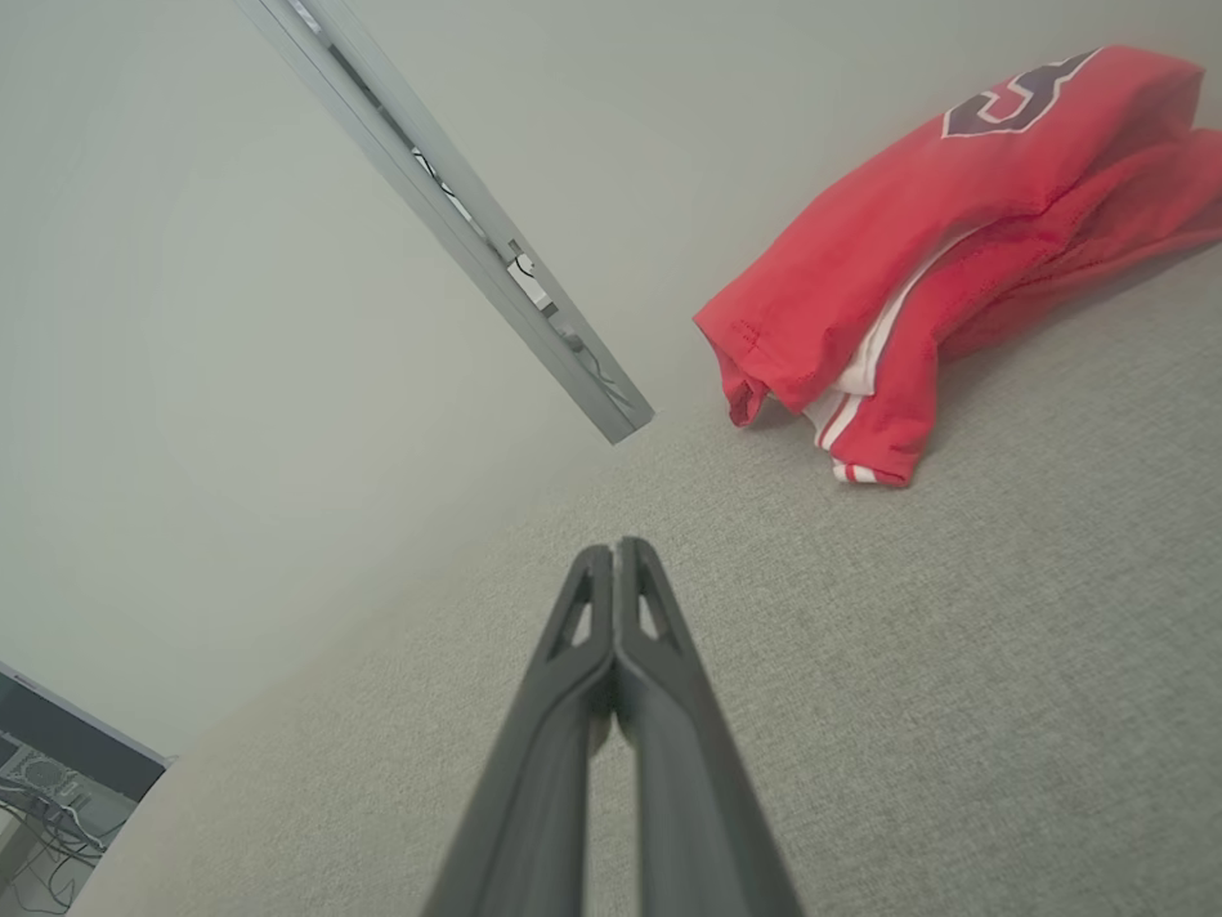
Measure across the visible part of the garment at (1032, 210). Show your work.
True span ≈ 19.4 cm
Edges: (781, 400), (1199, 85)
Span in pixels = √((1199 − 781)² + (400 − 85)²) = 523 px
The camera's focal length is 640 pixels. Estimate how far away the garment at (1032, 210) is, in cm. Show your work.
Depth = focal length × true span / span in pixels = 640 × 19.4 / 523 = 23.7 cm
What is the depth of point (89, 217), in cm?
48.7
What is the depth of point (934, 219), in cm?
25.5
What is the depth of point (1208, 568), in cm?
16.2
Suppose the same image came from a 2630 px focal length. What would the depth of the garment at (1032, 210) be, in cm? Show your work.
Depth = focal length × true span / span in pixels = 2630 × 19.4 / 523 = 97.6 cm
